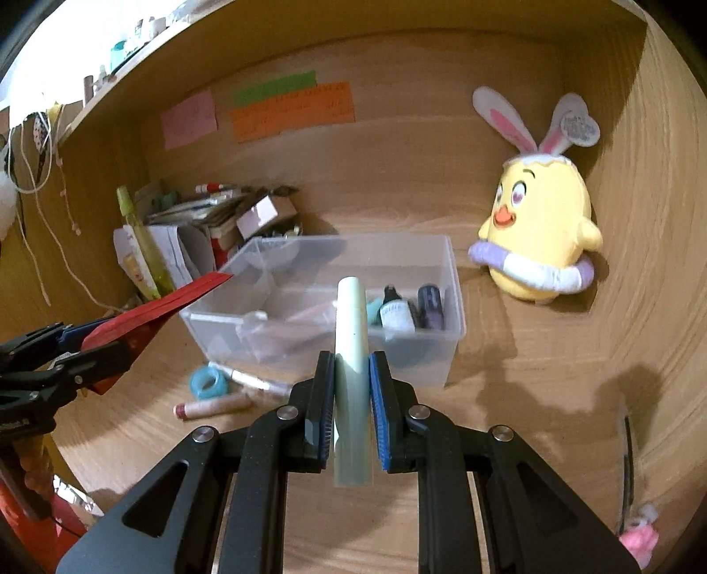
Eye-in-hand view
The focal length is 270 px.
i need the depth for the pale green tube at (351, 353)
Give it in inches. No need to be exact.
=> 5 in
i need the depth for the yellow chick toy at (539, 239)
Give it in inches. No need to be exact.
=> 9 in
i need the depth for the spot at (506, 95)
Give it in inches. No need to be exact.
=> 10 in
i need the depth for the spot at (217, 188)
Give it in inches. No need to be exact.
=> 17 in
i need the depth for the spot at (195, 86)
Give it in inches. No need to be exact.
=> 13 in
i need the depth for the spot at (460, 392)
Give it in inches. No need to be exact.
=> 8 in
